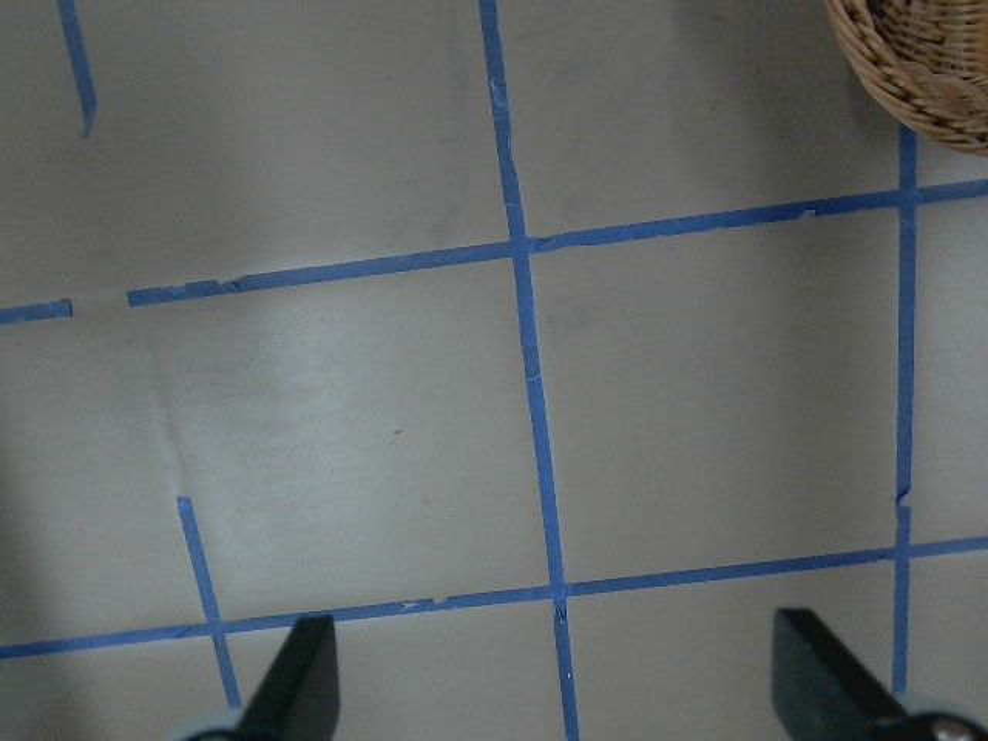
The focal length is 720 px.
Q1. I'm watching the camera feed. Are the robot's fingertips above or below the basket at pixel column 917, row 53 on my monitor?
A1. The robot's fingertips appear below the basket at pixel column 917, row 53 in the image.

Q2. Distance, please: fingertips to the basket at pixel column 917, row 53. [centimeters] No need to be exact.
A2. Distance is 40 cm.

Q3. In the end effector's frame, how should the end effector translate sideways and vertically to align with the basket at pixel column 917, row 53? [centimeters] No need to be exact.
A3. Move the gripper 22 cm to the right and 21 cm up.

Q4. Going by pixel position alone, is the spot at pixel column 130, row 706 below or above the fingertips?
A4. In the photo, the spot at pixel column 130, row 706 is below the fingertips.

